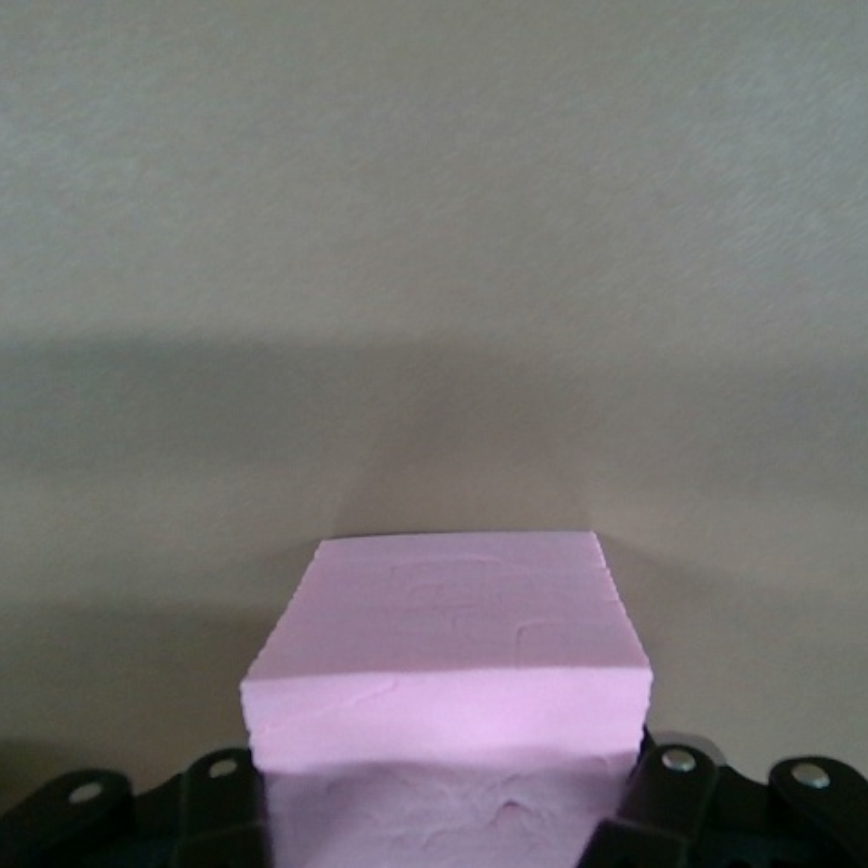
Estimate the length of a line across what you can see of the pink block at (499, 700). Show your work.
Actual span ≈ 6.0 cm
Opposite edges: (243, 700), (648, 700)
Apparent span = 648 - 243 = 405 px
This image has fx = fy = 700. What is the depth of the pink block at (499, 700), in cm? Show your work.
Distance = focal length × actual span / apparent span = 700 × 6.0 / 405 = 10.4 cm
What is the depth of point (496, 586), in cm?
13.1
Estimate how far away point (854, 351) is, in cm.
15.4
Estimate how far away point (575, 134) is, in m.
0.145
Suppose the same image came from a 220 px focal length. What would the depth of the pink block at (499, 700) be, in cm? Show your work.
Distance = focal length × actual span / apparent span = 220 × 6.0 / 405 = 3.3 cm
